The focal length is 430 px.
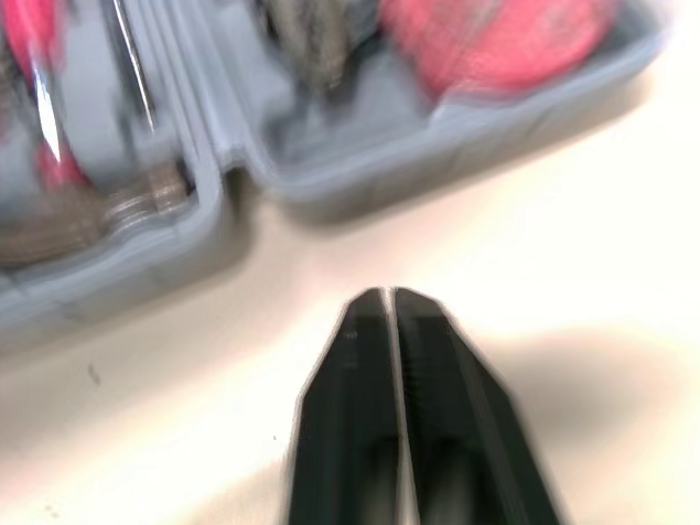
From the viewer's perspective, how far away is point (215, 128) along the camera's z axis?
0.398 feet

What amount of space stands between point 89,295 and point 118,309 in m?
0.010

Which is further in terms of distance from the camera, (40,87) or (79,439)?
(40,87)

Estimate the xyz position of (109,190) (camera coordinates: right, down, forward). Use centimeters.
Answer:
(-6.8, -2.0, 12.0)

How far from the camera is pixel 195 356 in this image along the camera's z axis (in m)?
0.111

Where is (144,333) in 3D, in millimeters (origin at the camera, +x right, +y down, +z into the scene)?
(-55, 19, 114)

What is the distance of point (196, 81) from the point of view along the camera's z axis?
127mm

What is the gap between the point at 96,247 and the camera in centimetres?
11.5

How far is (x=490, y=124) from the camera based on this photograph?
0.360 feet

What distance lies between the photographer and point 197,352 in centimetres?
11.2

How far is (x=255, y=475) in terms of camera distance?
101mm

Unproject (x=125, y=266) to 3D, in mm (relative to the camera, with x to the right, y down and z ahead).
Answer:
(-55, 1, 105)

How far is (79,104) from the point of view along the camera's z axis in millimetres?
131

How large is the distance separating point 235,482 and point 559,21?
141 millimetres

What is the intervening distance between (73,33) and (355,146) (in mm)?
105

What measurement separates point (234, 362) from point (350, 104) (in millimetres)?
76

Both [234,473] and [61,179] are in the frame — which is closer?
[234,473]

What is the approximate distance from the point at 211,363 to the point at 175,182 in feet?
0.158

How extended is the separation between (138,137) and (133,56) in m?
0.031

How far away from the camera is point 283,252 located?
0.117m

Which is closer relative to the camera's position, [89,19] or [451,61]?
[451,61]
